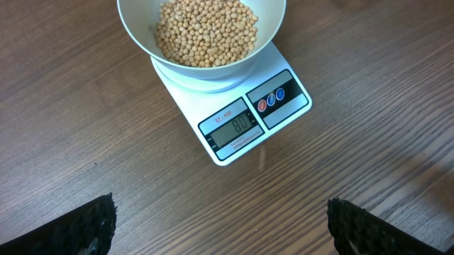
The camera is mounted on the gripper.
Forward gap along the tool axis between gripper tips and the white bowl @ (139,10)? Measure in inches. 8.0 in
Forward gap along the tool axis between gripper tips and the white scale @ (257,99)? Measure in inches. 8.3 in
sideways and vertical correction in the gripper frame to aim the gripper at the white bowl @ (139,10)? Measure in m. 0.094 m to the left, 0.077 m up
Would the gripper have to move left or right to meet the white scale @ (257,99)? right
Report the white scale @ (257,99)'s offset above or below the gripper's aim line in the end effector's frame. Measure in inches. 1.0 in down
